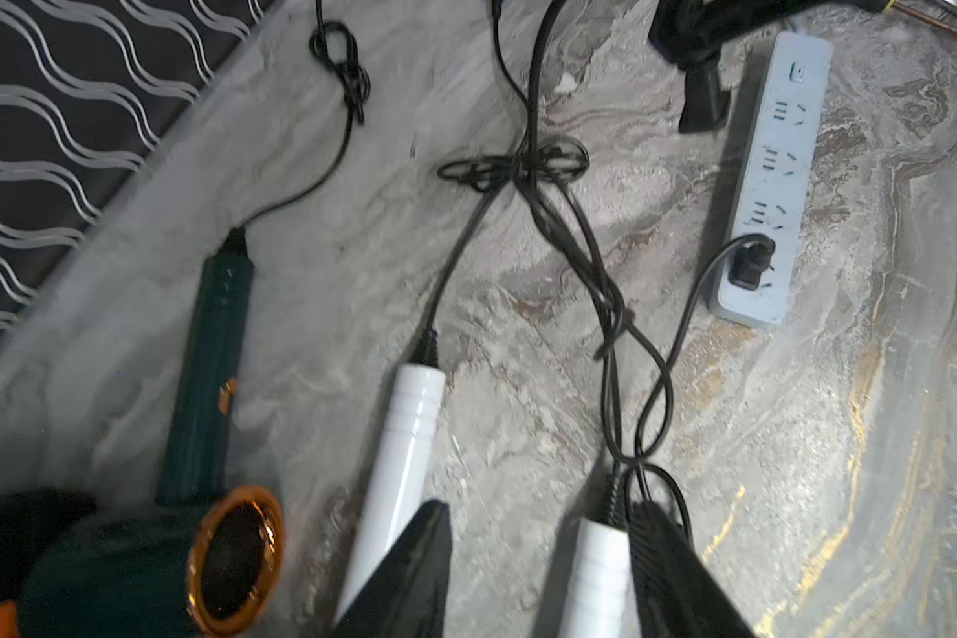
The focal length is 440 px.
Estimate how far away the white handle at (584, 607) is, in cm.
24.6
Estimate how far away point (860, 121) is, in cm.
35.4
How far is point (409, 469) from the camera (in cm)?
27.5
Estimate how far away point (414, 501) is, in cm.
27.4
